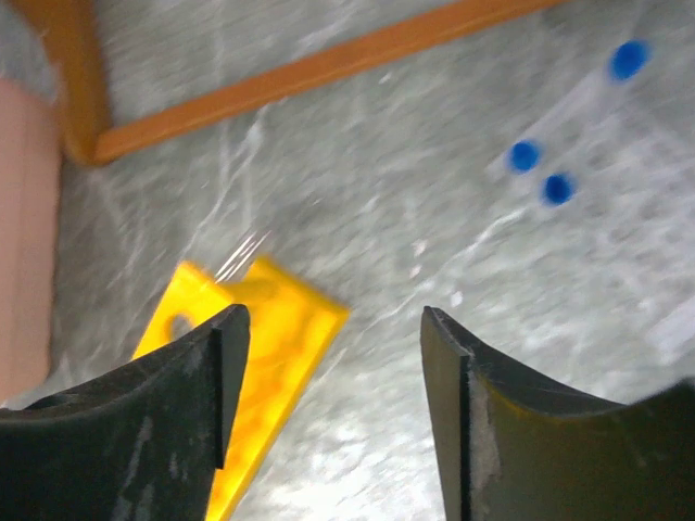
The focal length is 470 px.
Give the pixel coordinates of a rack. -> (335, 327)
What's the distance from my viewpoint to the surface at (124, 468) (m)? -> 0.068 metres.
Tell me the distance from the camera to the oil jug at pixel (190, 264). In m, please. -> I can't tell, because I don't see any oil jug.
